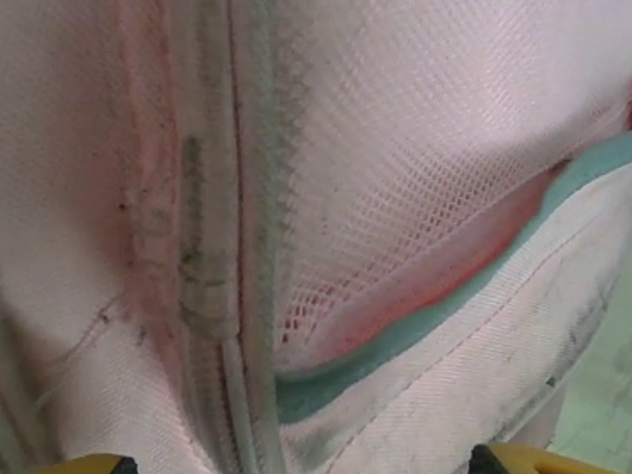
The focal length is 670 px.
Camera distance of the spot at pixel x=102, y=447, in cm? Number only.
11
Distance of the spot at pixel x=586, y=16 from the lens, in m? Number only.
0.17
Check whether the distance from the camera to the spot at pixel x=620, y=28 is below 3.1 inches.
no
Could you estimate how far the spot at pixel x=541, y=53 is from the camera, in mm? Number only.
154
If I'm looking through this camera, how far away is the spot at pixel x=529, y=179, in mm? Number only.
161
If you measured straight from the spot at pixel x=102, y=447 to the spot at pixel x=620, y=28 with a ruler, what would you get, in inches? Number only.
7
